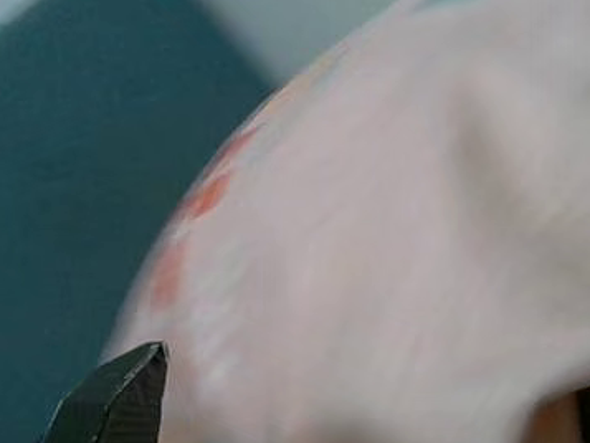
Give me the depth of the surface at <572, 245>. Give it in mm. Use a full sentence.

Seen from the camera, the surface at <572, 245> lies at a depth of 105mm.

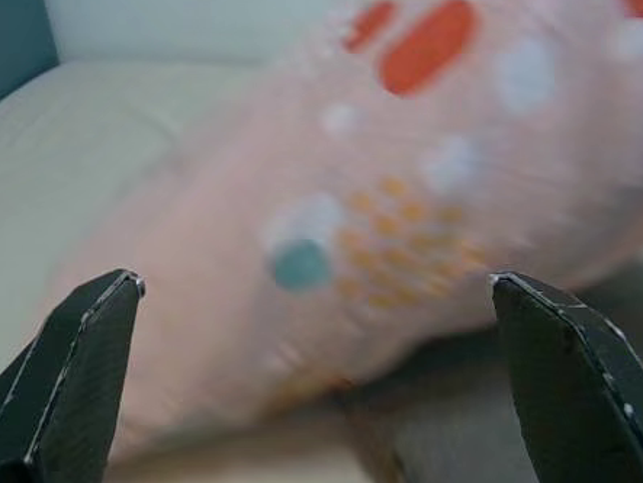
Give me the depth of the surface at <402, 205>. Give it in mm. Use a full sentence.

Seen from the camera, the surface at <402, 205> lies at a depth of 253mm.

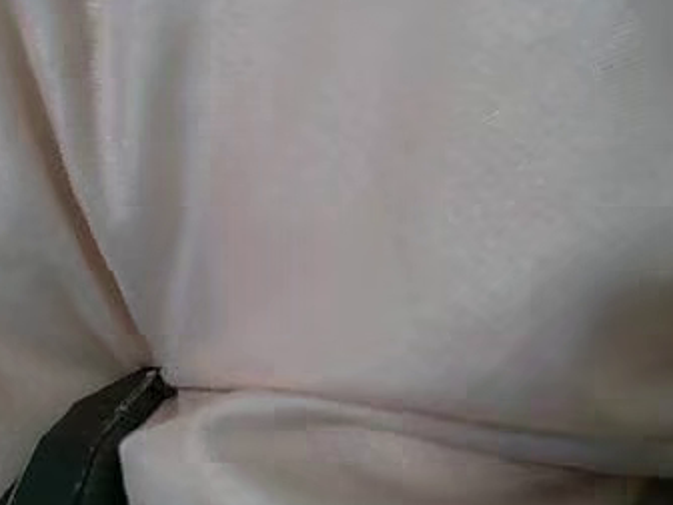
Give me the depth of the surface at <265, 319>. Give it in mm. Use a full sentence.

Seen from the camera, the surface at <265, 319> lies at a depth of 73mm.

